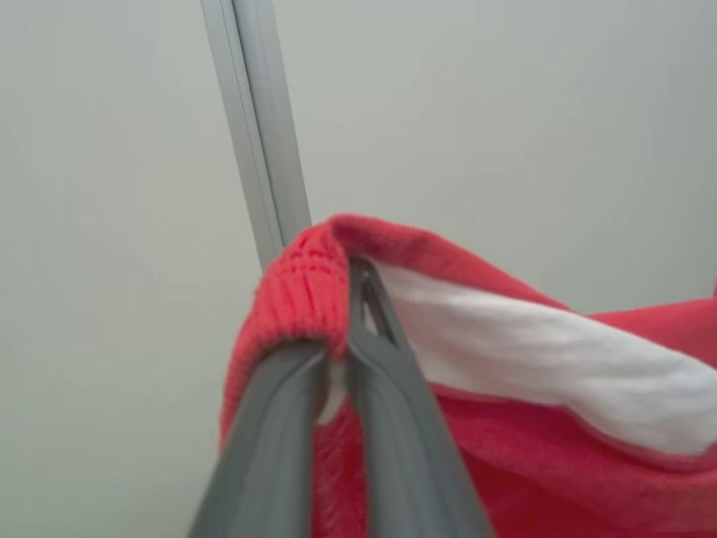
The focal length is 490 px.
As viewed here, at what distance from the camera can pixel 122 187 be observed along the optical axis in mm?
385

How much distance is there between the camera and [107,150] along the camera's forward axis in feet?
1.224

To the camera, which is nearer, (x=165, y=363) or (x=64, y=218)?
(x=64, y=218)

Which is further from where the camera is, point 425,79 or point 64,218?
point 425,79

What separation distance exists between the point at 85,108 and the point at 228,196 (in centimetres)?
13.1

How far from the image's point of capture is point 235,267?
0.450 meters

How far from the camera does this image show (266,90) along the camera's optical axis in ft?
1.390

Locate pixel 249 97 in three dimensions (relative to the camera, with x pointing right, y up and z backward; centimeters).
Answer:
(-9.7, 15.2, -42.0)

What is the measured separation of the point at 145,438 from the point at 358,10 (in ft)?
1.450

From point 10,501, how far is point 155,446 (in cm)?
12.2

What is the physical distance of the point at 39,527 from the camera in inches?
16.71

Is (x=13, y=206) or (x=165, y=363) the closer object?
(x=13, y=206)

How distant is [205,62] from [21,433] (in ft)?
1.126

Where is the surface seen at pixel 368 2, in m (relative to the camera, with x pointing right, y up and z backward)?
(0.010, 0.250, -0.441)

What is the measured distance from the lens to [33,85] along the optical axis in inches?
13.32

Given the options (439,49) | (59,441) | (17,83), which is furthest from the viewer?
(439,49)

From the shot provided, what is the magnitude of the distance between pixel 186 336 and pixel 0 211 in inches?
7.00

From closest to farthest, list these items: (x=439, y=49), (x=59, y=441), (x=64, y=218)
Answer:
(x=64, y=218), (x=59, y=441), (x=439, y=49)

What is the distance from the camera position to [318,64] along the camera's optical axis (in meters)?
0.437

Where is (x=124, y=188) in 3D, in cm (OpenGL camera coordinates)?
(-19.0, 6.5, -38.6)

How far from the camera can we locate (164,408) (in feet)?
1.477

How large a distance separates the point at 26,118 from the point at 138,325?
0.185 metres

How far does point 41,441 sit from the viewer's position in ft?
1.330
